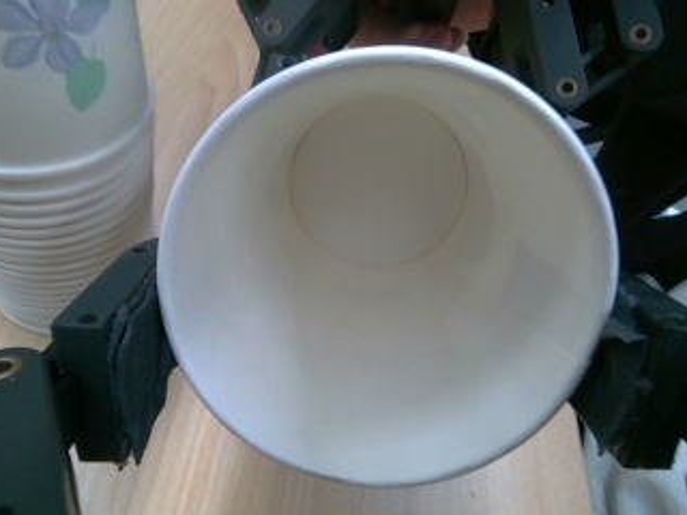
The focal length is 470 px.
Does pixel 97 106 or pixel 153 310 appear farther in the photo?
pixel 97 106

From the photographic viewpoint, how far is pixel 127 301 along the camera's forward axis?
73 millimetres

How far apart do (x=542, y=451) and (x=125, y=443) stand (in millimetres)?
224

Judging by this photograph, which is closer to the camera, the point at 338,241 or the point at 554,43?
the point at 554,43

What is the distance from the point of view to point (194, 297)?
82 millimetres

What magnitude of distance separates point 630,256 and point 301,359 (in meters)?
0.362

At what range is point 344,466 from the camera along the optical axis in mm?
84

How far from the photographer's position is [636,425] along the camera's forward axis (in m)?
0.078

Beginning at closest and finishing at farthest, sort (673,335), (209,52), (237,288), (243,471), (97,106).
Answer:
1. (673,335)
2. (237,288)
3. (97,106)
4. (243,471)
5. (209,52)

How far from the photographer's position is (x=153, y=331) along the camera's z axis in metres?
0.079

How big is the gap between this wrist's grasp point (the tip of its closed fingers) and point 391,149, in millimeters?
35

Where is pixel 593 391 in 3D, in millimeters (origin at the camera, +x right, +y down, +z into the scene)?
(43, 23, 84)

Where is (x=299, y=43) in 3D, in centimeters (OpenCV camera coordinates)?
(-1.0, -4.8, 10.3)

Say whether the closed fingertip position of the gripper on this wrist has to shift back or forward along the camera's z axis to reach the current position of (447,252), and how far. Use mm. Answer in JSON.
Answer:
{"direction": "forward", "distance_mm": 18}

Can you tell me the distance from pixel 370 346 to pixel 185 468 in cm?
11.9

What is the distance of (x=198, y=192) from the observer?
0.073 meters

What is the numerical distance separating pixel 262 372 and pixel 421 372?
33 millimetres

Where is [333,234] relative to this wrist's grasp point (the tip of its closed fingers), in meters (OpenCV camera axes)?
(-0.004, -0.009, 0.030)

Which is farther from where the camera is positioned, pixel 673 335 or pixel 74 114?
pixel 74 114

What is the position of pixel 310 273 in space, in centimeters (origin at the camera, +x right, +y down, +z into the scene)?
(-0.9, 0.4, 12.9)

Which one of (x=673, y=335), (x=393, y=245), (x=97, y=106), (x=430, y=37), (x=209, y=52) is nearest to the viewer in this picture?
(x=673, y=335)

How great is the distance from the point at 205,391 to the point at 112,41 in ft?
0.299

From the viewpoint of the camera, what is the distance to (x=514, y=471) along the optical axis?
0.229 meters

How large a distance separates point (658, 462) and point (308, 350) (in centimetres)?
6.4

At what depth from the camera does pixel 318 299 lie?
12.1 cm

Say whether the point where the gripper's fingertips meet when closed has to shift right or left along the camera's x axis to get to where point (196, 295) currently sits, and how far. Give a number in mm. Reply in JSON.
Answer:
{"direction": "left", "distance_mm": 27}

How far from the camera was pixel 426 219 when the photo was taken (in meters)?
0.135
